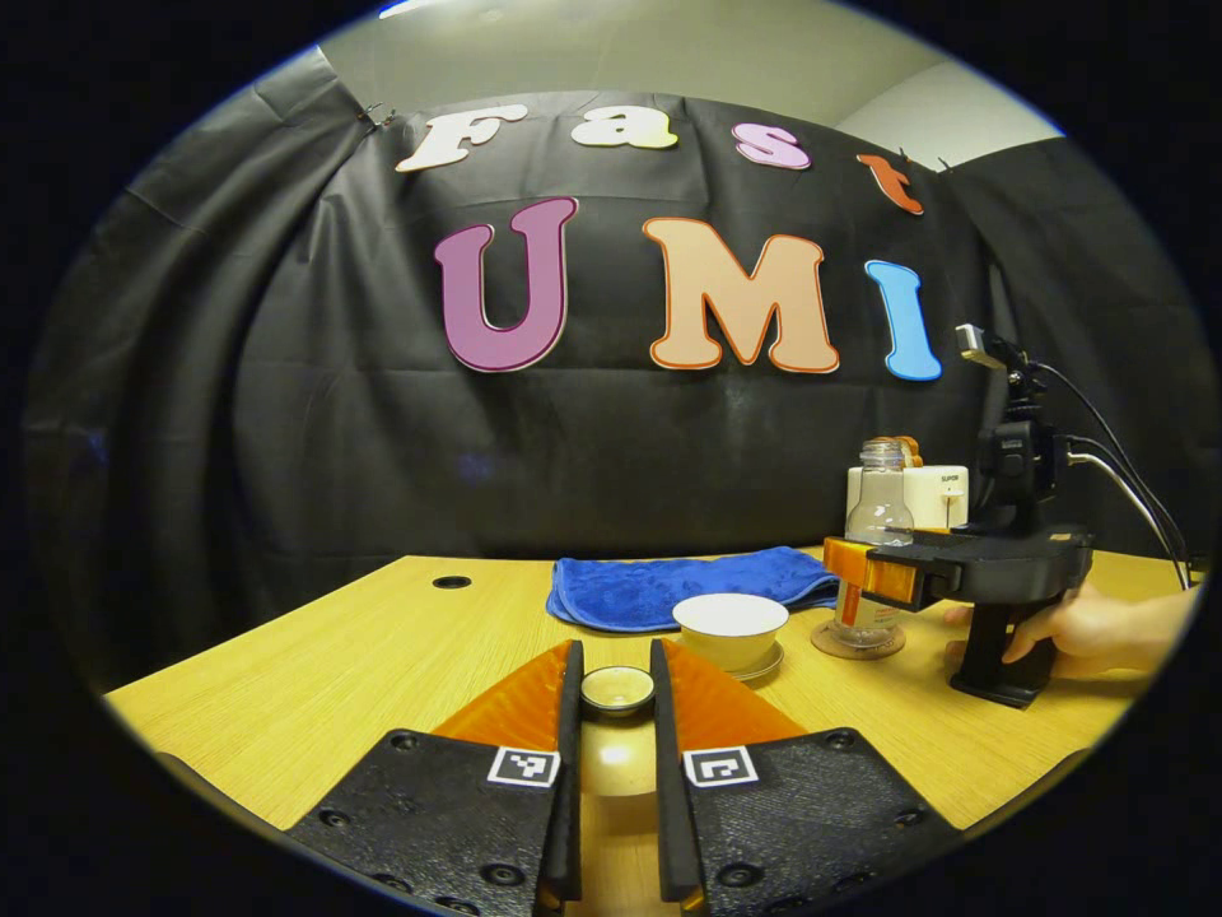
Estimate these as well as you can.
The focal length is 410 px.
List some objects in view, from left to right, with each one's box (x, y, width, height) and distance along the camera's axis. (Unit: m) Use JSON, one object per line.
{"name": "purple letter", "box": [434, 197, 144, 175], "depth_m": 0.571}
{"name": "blue towel", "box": [546, 548, 293, 85], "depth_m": 0.392}
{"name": "orange letter", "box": [643, 218, 197, 155], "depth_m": 0.570}
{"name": "white bowl", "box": [672, 594, 117, 78], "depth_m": 0.240}
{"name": "white box", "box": [845, 466, 124, 64], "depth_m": 0.406}
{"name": "blue letter", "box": [866, 260, 75, 121], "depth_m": 0.612}

